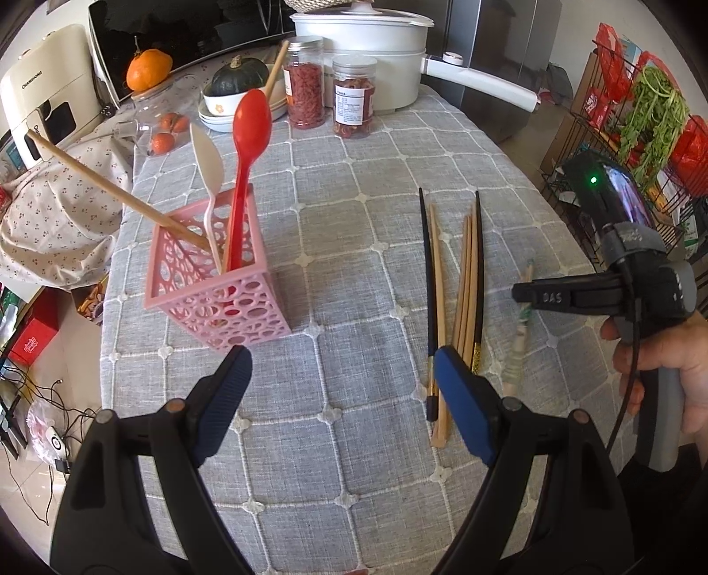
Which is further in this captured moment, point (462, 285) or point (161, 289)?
point (462, 285)

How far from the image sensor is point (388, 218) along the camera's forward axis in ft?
0.914

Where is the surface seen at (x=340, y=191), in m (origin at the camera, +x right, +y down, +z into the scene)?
(-0.001, -0.099, 0.298)

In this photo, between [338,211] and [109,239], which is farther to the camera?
[109,239]

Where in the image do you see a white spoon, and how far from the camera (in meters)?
(208, 177), 0.137 meters

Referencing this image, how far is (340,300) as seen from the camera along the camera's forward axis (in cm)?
23.2

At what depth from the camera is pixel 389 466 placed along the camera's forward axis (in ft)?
0.529

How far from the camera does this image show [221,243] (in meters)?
0.178

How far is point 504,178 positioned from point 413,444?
35.0cm

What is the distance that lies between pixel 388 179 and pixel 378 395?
23.9 centimetres

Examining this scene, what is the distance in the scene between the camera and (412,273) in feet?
0.802

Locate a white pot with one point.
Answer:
(367, 49)

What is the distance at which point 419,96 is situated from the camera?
0.432m

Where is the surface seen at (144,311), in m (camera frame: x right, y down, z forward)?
(-0.204, 0.034, 0.225)

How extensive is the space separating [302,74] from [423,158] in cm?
20.4

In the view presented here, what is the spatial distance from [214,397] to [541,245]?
1.119 ft

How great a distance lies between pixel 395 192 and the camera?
298mm

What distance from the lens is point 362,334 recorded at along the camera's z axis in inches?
8.51

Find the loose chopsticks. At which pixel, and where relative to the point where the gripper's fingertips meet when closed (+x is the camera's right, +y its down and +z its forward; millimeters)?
[460, 301], offset (105, -14, 94)

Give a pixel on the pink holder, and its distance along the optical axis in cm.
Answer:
(221,288), 13.6 cm

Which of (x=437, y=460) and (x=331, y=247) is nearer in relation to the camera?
(x=437, y=460)

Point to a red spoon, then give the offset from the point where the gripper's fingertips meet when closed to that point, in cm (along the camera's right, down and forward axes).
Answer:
(246, 177), offset (-5.9, -9.7, 2.4)
